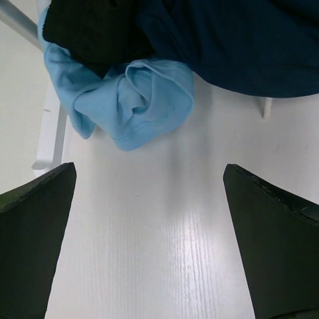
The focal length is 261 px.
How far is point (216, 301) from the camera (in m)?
0.29
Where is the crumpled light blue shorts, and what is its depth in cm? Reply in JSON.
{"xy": [133, 100], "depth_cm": 24.3}
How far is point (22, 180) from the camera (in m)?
0.41
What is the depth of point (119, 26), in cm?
23.4
